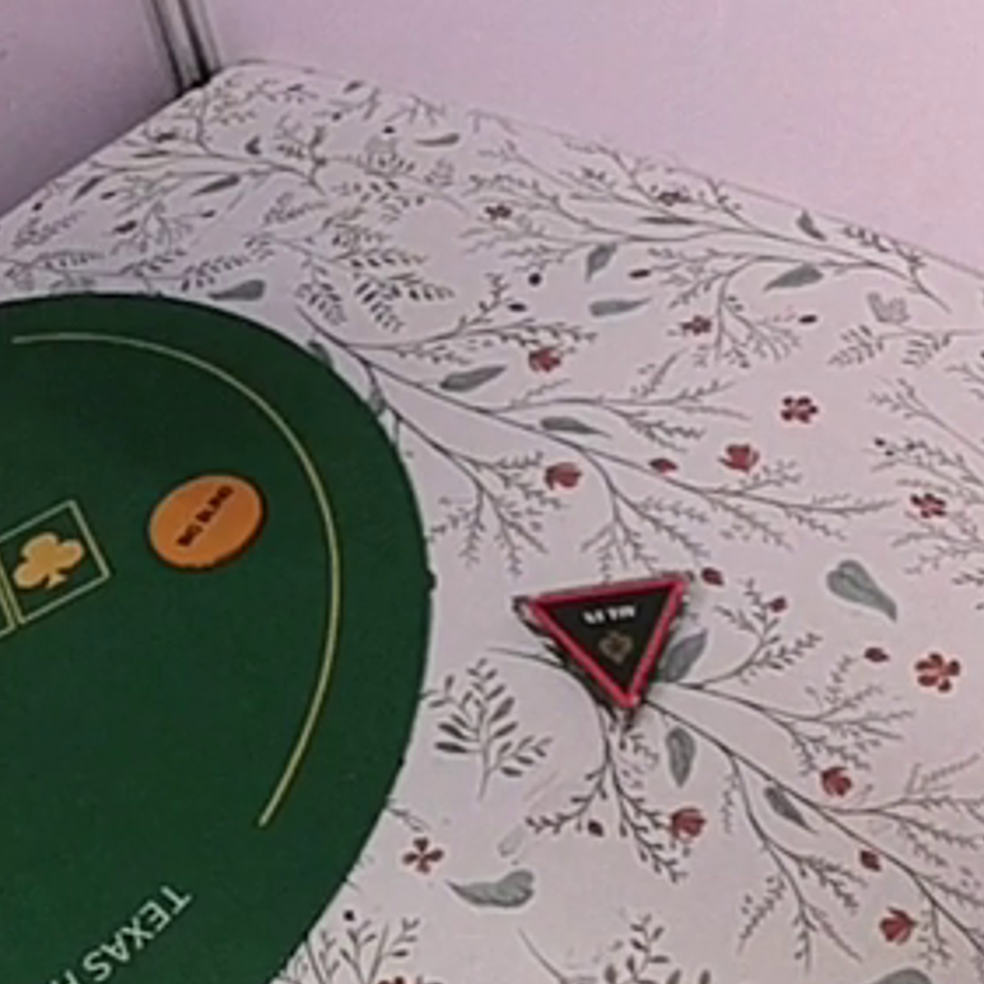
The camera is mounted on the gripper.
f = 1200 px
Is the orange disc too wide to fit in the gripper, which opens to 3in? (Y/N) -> N.
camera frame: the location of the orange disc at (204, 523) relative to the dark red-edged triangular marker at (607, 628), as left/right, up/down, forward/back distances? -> 6.2in left, 1.7in up, 3.0in forward.
